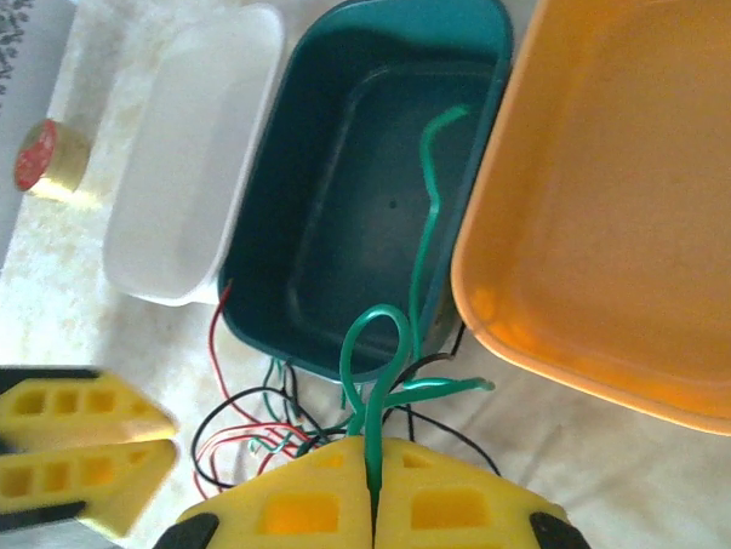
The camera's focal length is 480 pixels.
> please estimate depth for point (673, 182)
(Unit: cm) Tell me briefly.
Roughly 25.6 cm.
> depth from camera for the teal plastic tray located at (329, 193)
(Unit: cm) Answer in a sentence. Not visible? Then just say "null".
It's 37.8 cm away.
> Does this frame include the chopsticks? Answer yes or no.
no
